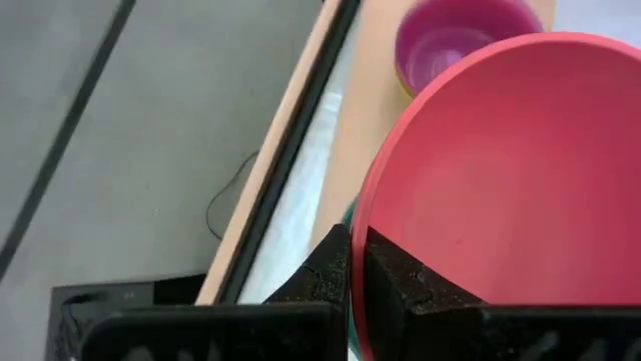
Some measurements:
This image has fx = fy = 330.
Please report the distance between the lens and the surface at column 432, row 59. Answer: 12.3 inches
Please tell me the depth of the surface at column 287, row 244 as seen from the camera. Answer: 14.6 inches
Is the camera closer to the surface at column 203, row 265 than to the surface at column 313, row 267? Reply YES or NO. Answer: NO
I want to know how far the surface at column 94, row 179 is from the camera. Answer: 57.7 inches
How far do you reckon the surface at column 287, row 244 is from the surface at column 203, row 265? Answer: 40.9 inches
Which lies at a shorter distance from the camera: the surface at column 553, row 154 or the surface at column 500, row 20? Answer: the surface at column 553, row 154
